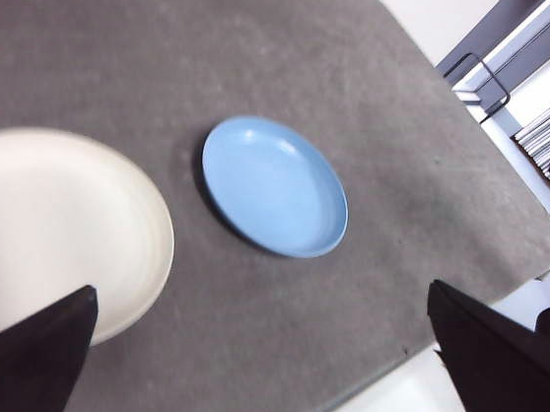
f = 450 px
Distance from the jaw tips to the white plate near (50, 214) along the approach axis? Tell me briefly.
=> 10.1 in in the pointing direction.
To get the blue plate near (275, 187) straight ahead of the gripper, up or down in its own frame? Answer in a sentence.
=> In the gripper's own frame, pointing straight at the blue plate near (275, 187) requires the gripper to move down.
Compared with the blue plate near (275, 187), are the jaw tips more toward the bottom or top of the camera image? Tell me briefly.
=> The jaw tips are nearer the bottom of the camera image than the blue plate near (275, 187).
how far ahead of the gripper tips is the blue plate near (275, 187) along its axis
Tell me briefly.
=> Around 16.3 in forward.
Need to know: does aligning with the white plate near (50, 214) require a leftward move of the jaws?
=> Yes
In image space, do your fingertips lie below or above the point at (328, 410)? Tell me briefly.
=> The fingertips appear above the point at (328, 410) in the photo.
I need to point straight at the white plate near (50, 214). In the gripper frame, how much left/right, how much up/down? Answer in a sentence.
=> The gripper should go 7.4 in left and 3.5 in down.
